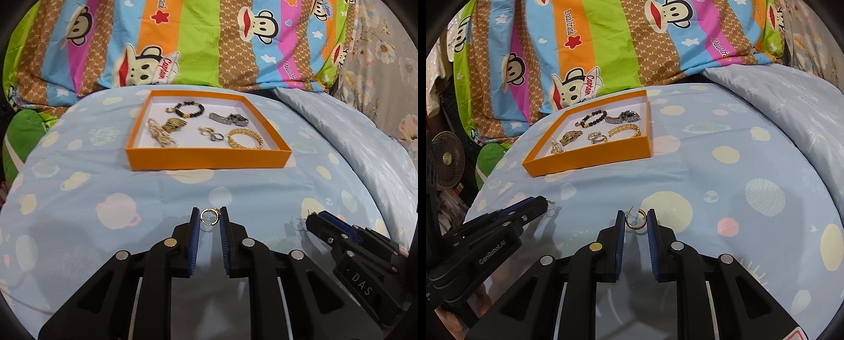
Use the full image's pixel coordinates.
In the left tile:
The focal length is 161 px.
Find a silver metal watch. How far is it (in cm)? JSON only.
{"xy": [229, 120], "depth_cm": 27.7}
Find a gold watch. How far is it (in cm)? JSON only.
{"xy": [174, 123], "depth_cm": 23.4}
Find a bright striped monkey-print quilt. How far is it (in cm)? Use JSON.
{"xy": [183, 46], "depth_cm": 40.4}
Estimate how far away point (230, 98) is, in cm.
33.5
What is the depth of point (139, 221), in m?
0.13
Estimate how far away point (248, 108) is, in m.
0.31
